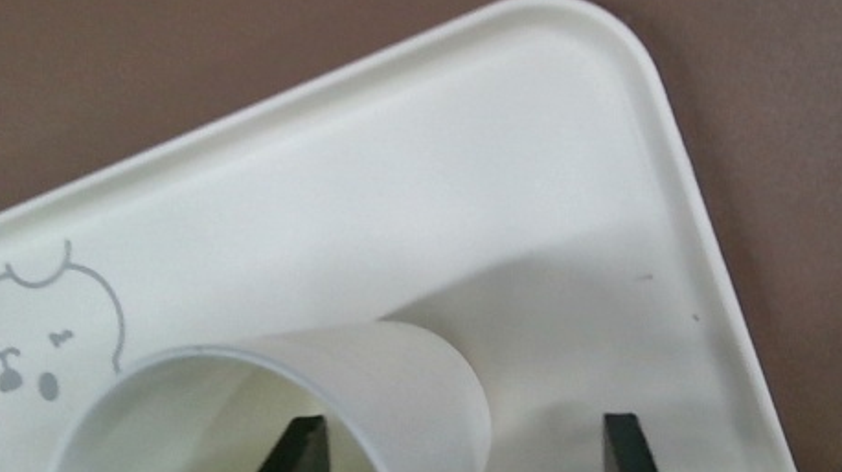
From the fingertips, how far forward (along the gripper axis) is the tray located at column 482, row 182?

4.2 centimetres in the pointing direction.

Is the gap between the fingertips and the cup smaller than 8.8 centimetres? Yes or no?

yes

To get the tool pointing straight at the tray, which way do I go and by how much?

Just 0.4 centimetres right and 5.6 centimetres up.

